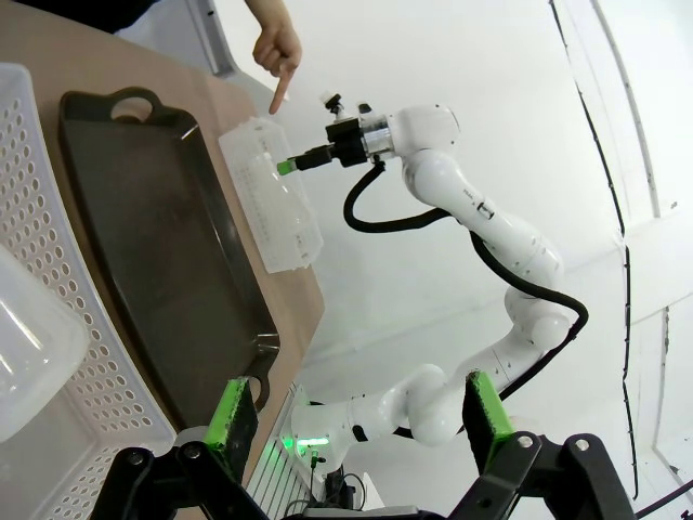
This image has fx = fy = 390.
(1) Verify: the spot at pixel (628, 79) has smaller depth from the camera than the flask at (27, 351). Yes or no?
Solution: no
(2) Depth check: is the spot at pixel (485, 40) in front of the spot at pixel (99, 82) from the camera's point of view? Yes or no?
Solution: no
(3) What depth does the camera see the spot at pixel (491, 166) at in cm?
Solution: 136 centimetres
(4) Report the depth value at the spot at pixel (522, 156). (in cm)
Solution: 133 centimetres
